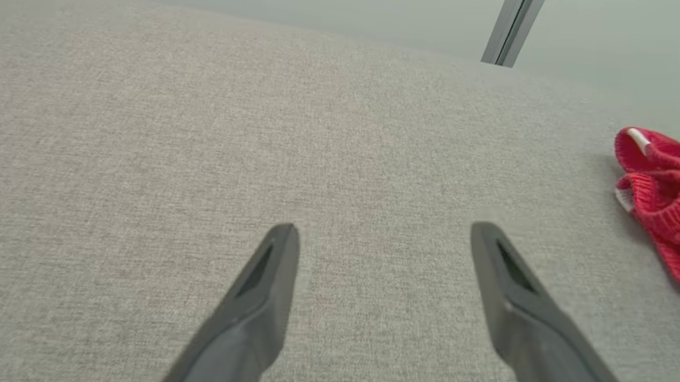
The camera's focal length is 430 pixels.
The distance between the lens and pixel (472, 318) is 0.201 m.
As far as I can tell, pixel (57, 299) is 0.183 m from the camera.
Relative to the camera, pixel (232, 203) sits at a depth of 0.229 m.
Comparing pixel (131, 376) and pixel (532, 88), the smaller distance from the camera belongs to pixel (131, 376).
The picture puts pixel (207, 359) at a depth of 0.072 m.
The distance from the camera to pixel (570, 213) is 0.261 m.
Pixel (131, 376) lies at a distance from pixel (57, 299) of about 0.046 m.
